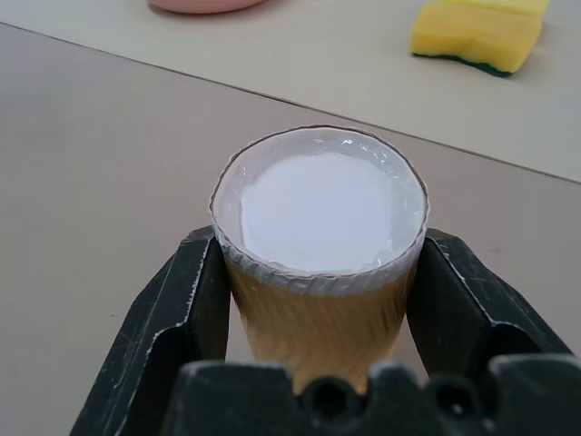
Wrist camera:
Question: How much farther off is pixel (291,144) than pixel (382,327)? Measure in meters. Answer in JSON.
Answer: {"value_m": 0.021}

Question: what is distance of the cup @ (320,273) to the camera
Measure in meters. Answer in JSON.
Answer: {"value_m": 0.068}

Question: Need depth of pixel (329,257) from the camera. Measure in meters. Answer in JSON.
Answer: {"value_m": 0.072}

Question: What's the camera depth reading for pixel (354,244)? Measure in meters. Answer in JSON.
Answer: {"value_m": 0.075}

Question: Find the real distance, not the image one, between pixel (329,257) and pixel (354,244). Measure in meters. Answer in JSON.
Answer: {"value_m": 0.007}

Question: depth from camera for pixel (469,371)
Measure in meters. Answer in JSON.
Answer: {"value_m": 0.063}

